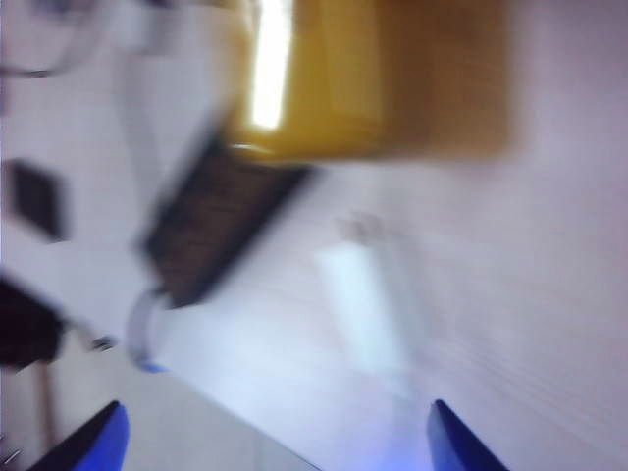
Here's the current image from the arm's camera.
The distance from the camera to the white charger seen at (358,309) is twenty-nine centimetres.
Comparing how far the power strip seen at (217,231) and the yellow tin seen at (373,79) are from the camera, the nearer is the yellow tin.
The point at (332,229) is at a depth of twenty-nine centimetres.
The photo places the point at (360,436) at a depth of thirty-one centimetres.
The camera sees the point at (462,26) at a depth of twenty-two centimetres.
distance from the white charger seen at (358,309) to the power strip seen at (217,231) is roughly twelve centimetres
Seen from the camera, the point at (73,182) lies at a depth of fifty-two centimetres.
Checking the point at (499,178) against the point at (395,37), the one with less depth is the point at (395,37).
